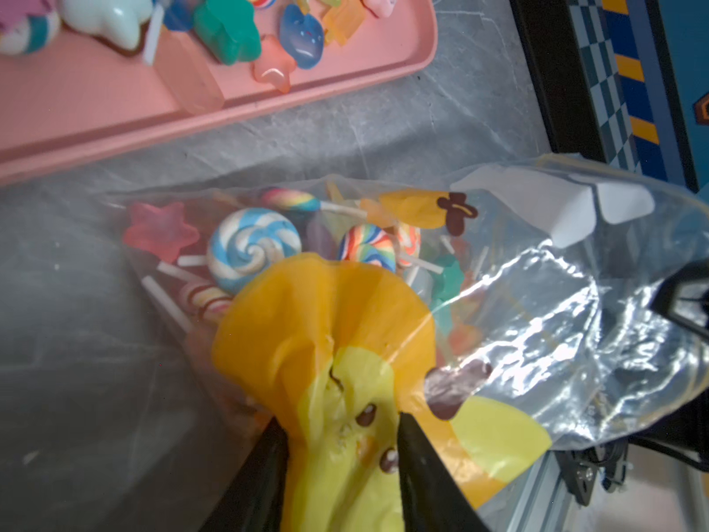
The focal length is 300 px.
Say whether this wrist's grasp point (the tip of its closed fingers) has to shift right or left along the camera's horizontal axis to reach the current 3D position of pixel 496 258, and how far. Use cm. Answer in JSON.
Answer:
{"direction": "right", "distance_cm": 5.2}

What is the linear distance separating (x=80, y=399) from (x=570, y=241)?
0.164 m

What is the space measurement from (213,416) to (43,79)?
0.347ft

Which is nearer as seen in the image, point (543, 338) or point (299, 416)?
point (299, 416)

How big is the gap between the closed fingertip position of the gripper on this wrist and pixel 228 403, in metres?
0.040

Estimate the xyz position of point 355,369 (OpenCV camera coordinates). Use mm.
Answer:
(0, 24, 75)

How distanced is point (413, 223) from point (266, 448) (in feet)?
0.249

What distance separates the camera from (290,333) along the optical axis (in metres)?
0.072

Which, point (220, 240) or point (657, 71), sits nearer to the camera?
point (220, 240)

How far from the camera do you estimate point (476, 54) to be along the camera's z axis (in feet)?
0.777

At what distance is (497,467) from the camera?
100 mm

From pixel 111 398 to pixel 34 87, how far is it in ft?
0.274

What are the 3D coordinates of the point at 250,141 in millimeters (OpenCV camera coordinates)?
(-42, -46, 116)

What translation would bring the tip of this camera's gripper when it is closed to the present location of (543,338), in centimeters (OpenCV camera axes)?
(6.9, -2.6, 1.1)

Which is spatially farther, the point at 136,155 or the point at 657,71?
the point at 657,71

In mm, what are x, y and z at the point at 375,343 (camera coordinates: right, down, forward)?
(5, 18, 76)

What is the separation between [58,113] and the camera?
7.9cm

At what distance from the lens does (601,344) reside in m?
0.117

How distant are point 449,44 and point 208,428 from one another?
0.259 metres

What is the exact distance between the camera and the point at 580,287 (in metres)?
0.113

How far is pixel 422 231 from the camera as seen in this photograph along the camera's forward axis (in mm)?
102

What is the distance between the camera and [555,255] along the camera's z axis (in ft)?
0.359

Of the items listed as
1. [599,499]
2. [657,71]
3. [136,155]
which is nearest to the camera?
[136,155]

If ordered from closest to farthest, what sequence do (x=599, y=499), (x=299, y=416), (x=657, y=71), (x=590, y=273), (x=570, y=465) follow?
1. (x=299, y=416)
2. (x=590, y=273)
3. (x=570, y=465)
4. (x=599, y=499)
5. (x=657, y=71)

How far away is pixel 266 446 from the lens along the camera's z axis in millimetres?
77

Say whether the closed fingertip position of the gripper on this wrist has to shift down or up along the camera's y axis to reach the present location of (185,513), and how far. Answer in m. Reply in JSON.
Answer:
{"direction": "down", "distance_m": 0.024}

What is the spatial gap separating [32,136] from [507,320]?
0.148m
